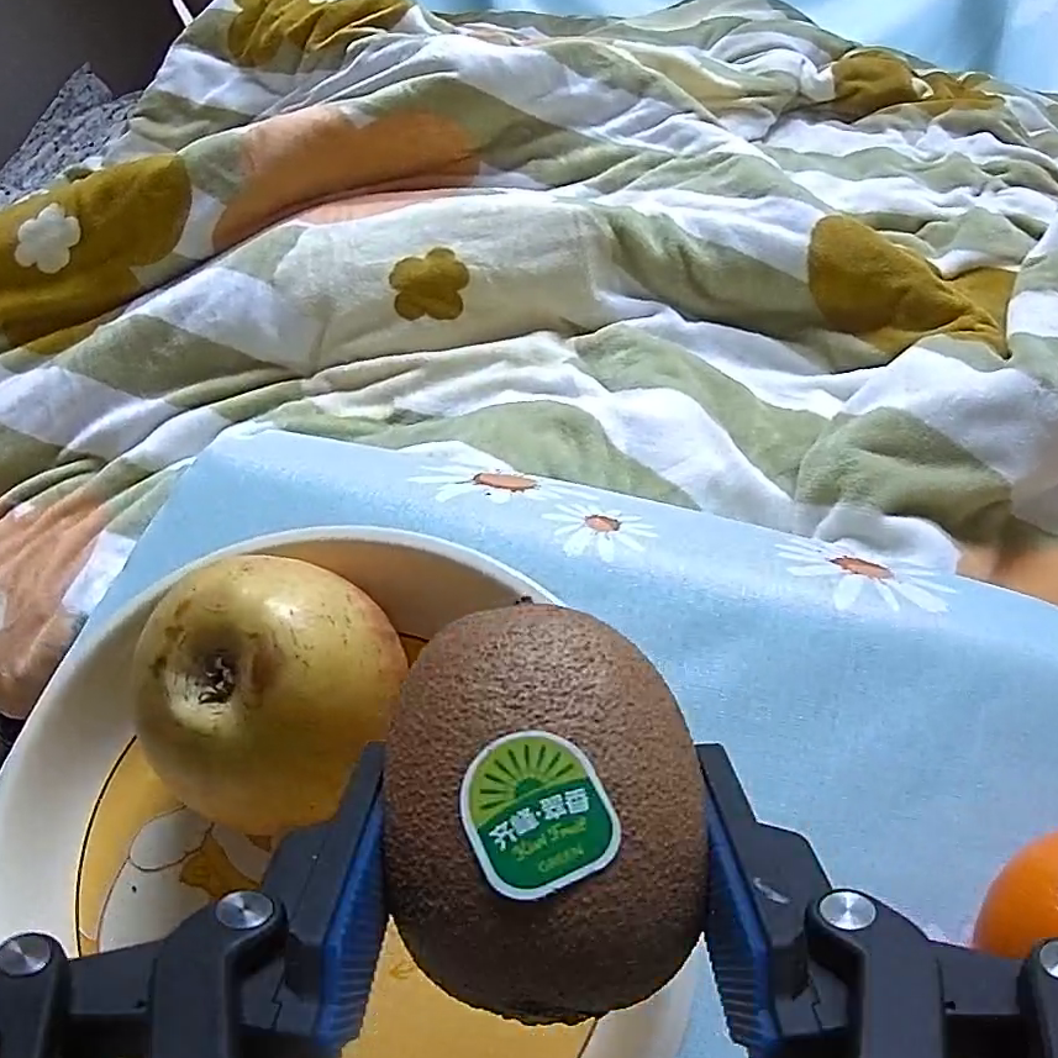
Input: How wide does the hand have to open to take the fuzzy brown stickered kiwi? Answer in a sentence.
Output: It's about 4.4 centimeters across.
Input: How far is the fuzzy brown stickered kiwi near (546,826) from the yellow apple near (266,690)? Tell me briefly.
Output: About 8.7 centimeters apart.
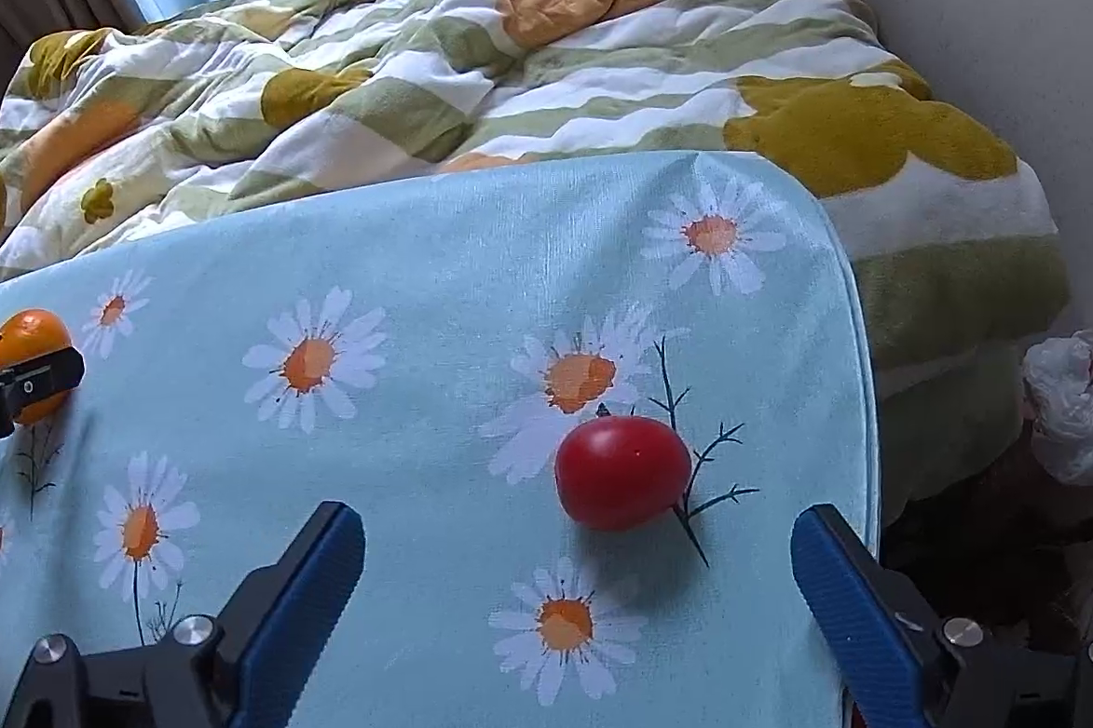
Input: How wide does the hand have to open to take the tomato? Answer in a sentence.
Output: It's about 3.4 centimeters across.
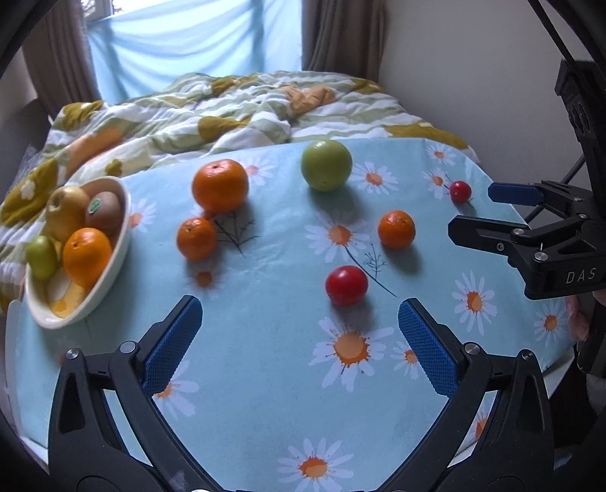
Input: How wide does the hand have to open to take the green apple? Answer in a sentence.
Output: It's about 5.3 centimeters across.
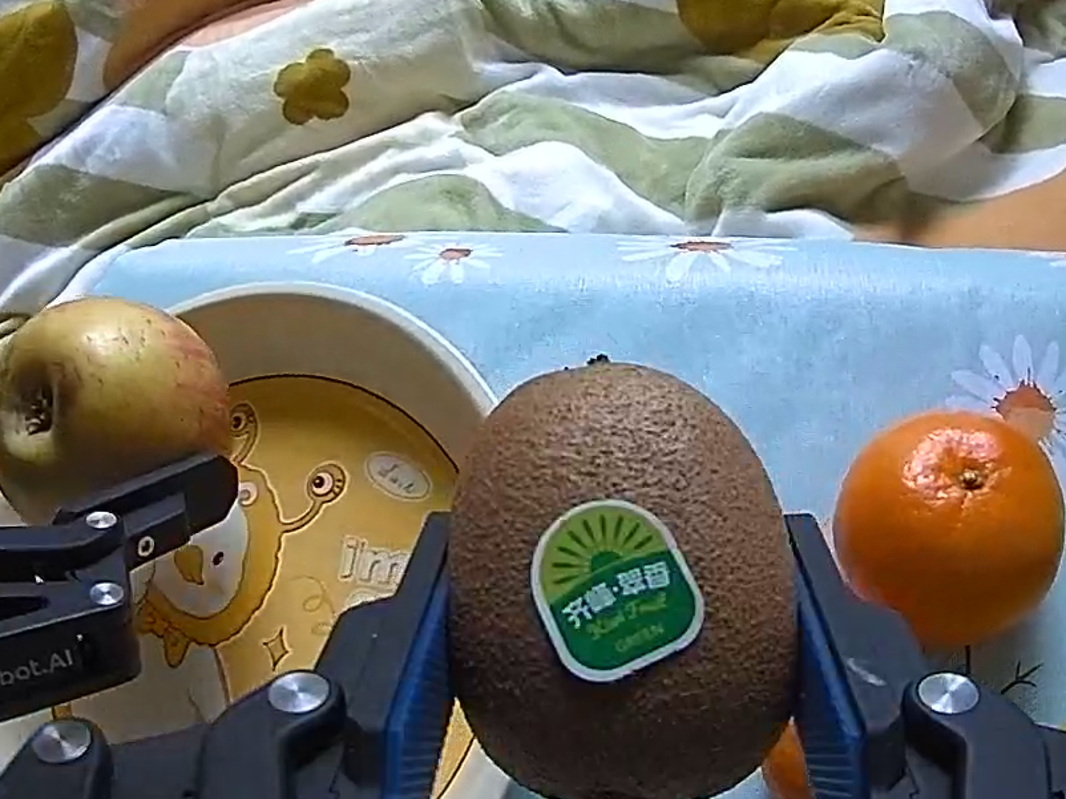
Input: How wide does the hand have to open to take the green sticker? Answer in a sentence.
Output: It's about 1.8 centimeters across.
